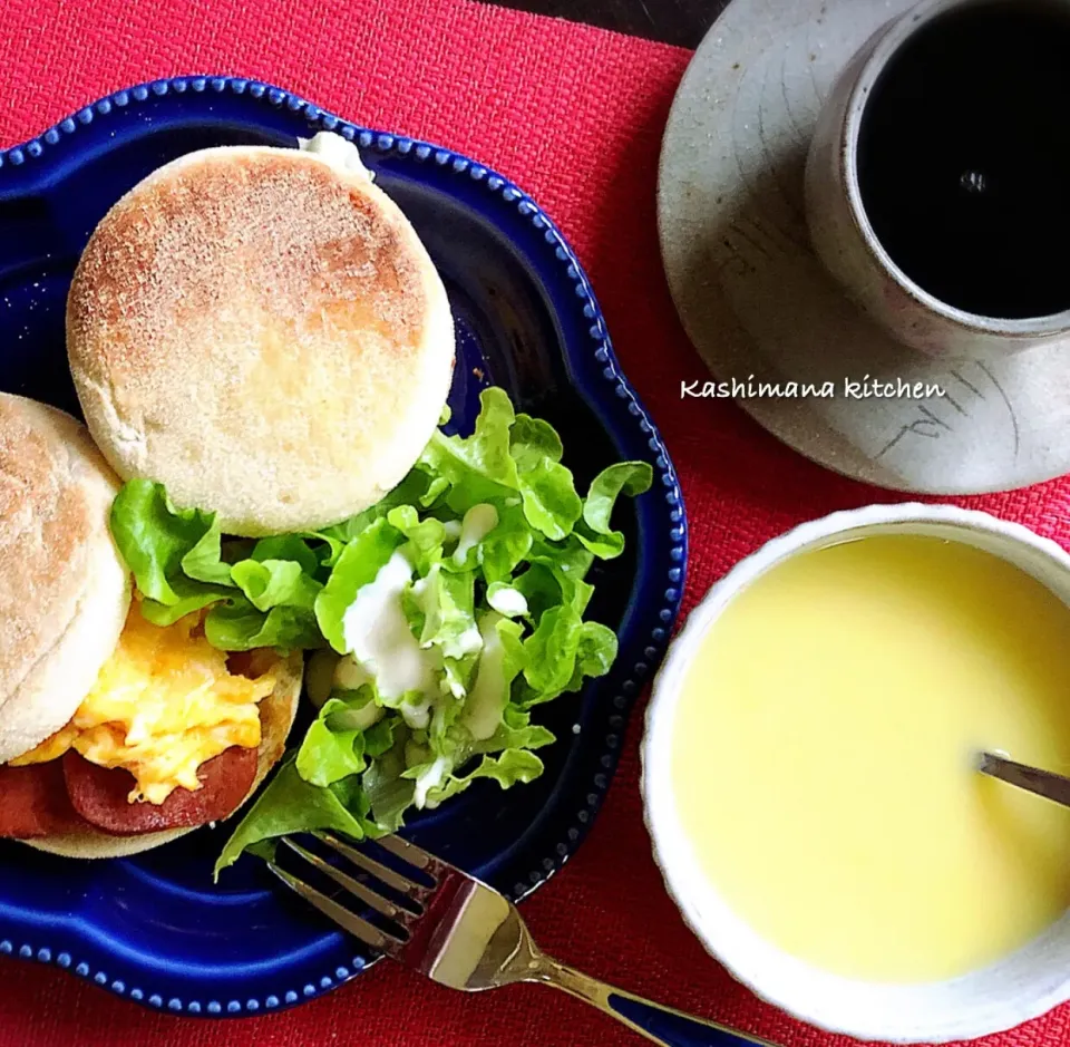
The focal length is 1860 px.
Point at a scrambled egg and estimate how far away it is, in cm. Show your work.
Location: (164, 708)
Endpoints: (12, 764), (273, 661)
Span in pixels = √((273 − 12)² + (764 − 661)²) = 281 px
Physical span ≈ 6.6 cm
Distance = focal length × physical span / span in pixels = 1860 × 6.6 / 281 = 43.7 cm
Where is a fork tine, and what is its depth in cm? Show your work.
Location: (340, 914)
Endpoints: (268, 865), (397, 952)
Span in pixels = √((397 − 268)² + (952 − 865)²) = 156 px
Physical span ≈ 3.9 cm
Distance = focal length × physical span / span in pixels = 1860 × 3.9 / 156 = 46.5 cm
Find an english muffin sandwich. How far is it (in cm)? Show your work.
Location: (261, 336)
Endpoints: (157, 172), (368, 506)
Span in pixels = √((368 − 157)² + (506 − 172)²) = 395 px
Physical span ≈ 9.1 cm
Distance = focal length × physical span / span in pixels = 1860 × 9.1 / 395 = 42.9 cm
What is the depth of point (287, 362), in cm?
42.6
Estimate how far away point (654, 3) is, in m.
0.496
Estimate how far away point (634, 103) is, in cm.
49.0
